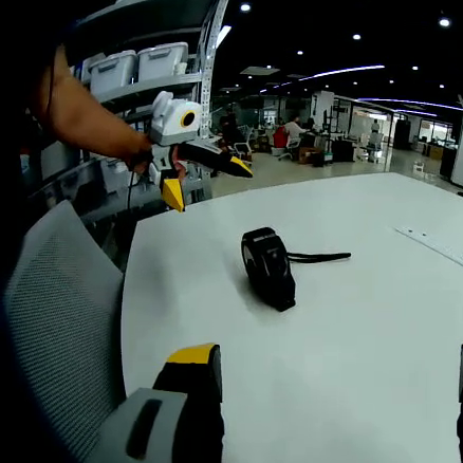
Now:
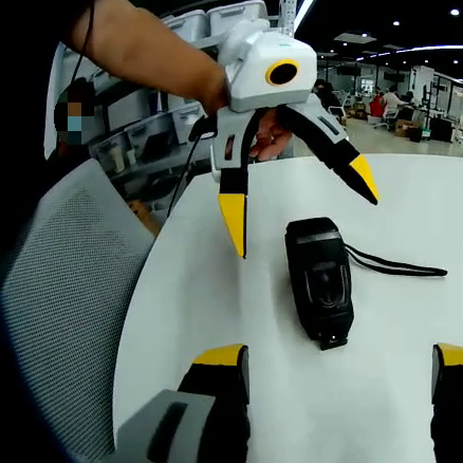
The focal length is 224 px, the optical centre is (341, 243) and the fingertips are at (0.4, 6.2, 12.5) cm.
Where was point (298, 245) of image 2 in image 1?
[255, 242]
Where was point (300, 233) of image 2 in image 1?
[254, 236]
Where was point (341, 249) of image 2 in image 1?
[280, 243]
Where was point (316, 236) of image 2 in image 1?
[264, 236]
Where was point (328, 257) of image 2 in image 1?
[274, 245]
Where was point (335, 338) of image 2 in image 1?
[287, 300]
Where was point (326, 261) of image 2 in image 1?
[273, 248]
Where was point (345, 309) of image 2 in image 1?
[289, 277]
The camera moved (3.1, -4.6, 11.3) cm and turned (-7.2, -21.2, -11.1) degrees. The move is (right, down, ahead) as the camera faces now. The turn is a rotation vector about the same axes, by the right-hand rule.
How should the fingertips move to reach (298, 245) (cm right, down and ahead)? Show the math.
Match in image 1: (255, 242)
Lens distortion: too large to triangulate
Depth ≈ 15.9 cm
Right of the camera = (x - centre x) × depth / focal length = (298 - 341) × 15.9 / 224 = -3.1 cm
Down from the camera = (y - centre y) × depth / focal length = (245 - 243) × 15.9 / 224 = 0.1 cm
From the fingertips = (right, down, depth) - fingertips = (-3.1, 0.1, 15.9) - (0.4, 6.2, 12.5) = (-3.5, -6.1, 3.4) cm
Is that point where the fingertips would close? no
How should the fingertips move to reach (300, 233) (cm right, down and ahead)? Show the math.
Match in image 1: (254, 236)
Lens distortion: too large to triangulate
Depth ≈ 16.9 cm
Right of the camera = (x - centre x) × depth / focal length = (300 - 341) × 16.9 / 224 = -3.1 cm
Down from the camera = (y - centre y) × depth / focal length = (233 - 243) × 16.9 / 224 = -0.8 cm
From the fingertips = (right, down, depth) - fingertips = (-3.1, -0.8, 16.9) - (0.4, 6.2, 12.5) = (-3.5, -7.0, 4.4) cm
Is that point where the fingertips would close? no
